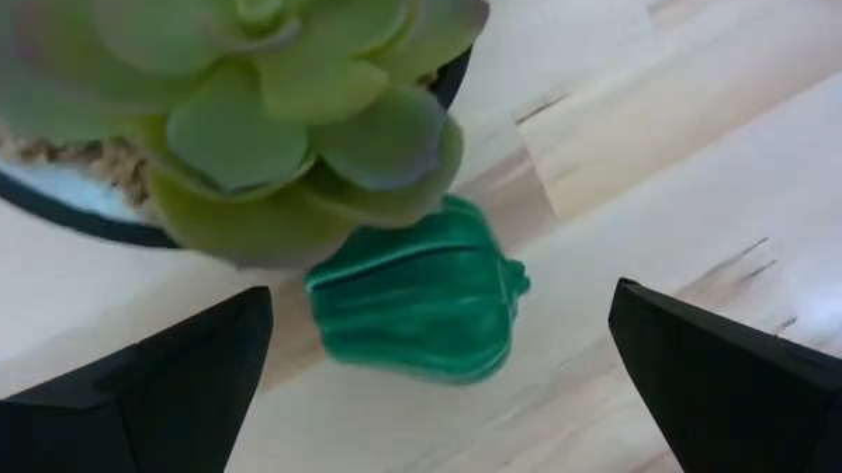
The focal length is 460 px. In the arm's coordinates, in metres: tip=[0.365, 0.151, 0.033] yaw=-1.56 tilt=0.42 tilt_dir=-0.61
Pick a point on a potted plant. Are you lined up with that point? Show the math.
Potted plant: at (245, 96)
Spot straight below the gripper: (438, 304)
Error right in the image ≈ -0.042 m
Error up in the image ≈ 0.036 m
Image right, in the arm's axes = (cos(yaw), sin(yaw)) = (cos(-1.56), sin(-1.56)) = (0.011, -1.000)
Image up, in the arm's axes = (-sin(yaw), cos(yaw)) = (1.000, 0.011)
Move = error right × image right + error up × image up = -0.042 × (0.011, -1.000) + 0.036 × (1.000, 0.011) = (0.036, 0.042) m
New position = tip + move = (0.365, 0.151) + (0.036, 0.042) = (0.401, 0.193) m
Distance to move = √(0.036² + 0.042²) = 0.055 m
Lined up (within 0.02 m)? 0.055 ≥ 0.02, so no
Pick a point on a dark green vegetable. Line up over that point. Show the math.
Dark green vegetable: at (419, 294)
Spot straight below the gripper: (438, 304)
Error right in the image ≈ -0.005 m
Error up in the image ≈ 0.003 m
Image right, in the arm's axes = (cos(yaw), sin(yaw)) = (cos(-1.56), sin(-1.56)) = (0.011, -1.000)
Image up, in the arm's axes = (-sin(yaw), cos(yaw)) = (1.000, 0.011)
Move = error right × image right + error up × image up = -0.005 × (0.011, -1.000) + 0.003 × (1.000, 0.011) = (0.003, 0.005) m
New position = tip + move = (0.365, 0.151) + (0.003, 0.005) = (0.368, 0.156) m
Distance to move = √(0.003² + 0.005²) = 0.006 m
Lined up to begin with (within 0.02 m)? 0.006 < 0.02, so yes
